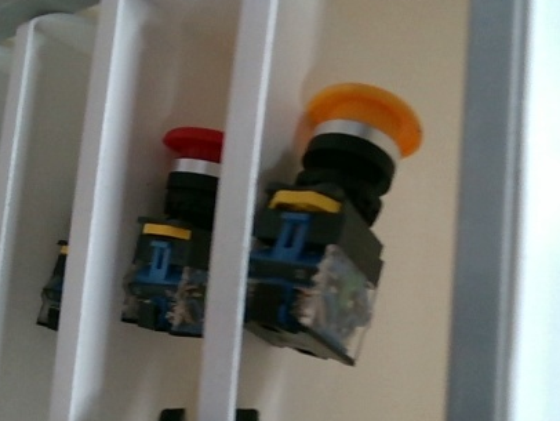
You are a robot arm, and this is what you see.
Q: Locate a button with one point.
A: [334, 242]
